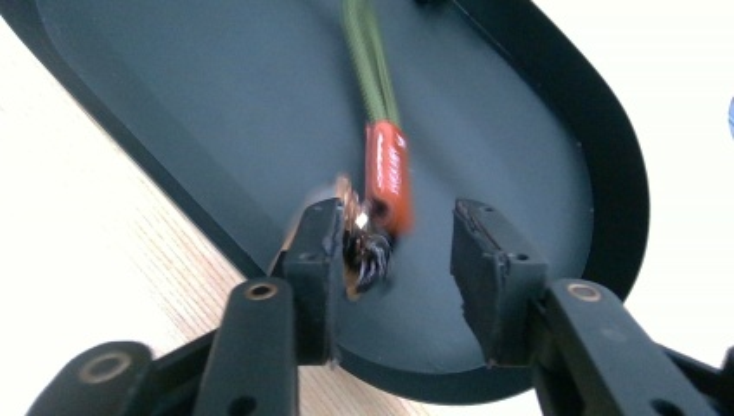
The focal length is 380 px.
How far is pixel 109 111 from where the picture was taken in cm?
15.9

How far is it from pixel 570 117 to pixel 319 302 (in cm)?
15.5

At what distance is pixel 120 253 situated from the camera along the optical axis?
0.152m

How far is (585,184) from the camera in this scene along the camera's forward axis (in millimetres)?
174

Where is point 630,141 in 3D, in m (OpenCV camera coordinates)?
(0.106, -0.026, 0.149)

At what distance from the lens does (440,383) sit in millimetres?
144

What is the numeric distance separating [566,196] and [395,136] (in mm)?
85

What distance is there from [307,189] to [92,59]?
10.9 centimetres

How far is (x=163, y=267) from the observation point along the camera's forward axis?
153mm

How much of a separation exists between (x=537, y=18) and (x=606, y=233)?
97 mm

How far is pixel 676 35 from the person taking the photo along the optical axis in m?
0.192

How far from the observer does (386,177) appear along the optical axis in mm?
146

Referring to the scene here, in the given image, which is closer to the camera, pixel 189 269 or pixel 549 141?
pixel 189 269

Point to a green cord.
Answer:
[371,70]

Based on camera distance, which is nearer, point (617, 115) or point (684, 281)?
point (617, 115)

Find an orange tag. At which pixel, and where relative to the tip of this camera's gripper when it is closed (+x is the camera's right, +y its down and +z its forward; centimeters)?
(386, 170), offset (-0.1, -2.1, 3.5)

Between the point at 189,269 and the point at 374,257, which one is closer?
the point at 374,257

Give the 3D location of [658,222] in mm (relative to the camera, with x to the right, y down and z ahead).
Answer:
(139, 7, 177)

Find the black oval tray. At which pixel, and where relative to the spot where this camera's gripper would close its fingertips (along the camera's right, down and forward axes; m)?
[215, 104], offset (-0.075, -0.051, 0.051)

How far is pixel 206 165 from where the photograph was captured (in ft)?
0.525
